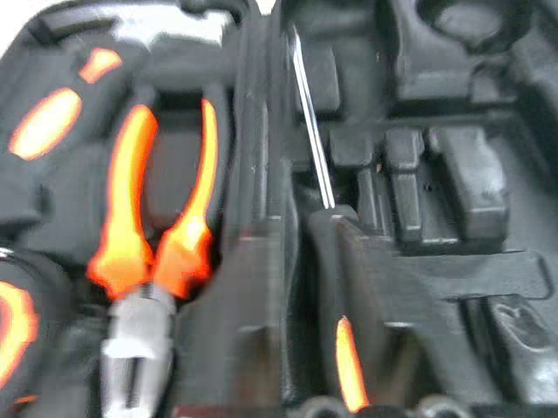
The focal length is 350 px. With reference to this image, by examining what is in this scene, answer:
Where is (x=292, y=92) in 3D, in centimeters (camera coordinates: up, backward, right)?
(5.7, -16.5, 0.7)

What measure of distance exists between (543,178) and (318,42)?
5.13 inches

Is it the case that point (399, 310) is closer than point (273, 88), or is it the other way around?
point (399, 310)

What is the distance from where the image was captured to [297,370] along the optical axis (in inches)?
3.99

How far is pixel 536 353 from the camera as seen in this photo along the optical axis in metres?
0.105

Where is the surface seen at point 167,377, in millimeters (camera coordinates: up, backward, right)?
(-54, -110, -36)

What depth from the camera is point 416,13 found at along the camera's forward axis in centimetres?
18.5

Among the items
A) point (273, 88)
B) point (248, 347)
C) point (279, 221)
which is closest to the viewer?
point (248, 347)

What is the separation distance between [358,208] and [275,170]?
0.036 meters

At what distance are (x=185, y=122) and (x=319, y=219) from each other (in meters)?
0.092

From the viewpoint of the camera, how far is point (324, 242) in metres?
0.102

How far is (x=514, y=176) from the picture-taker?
14.9 centimetres

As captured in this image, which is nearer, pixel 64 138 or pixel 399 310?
pixel 399 310

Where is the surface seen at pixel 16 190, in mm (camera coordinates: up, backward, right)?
(8, -140, -109)

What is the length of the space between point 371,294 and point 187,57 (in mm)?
160

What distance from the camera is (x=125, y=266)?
0.399 feet

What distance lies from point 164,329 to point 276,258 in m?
0.060

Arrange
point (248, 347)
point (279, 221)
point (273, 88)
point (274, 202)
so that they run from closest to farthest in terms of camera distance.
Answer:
point (248, 347)
point (279, 221)
point (274, 202)
point (273, 88)

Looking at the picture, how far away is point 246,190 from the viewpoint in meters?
0.132

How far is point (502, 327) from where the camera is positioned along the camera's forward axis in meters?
0.111

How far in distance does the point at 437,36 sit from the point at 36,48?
0.722 ft

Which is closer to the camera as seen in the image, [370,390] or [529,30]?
[370,390]

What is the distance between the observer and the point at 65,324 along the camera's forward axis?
0.385 feet
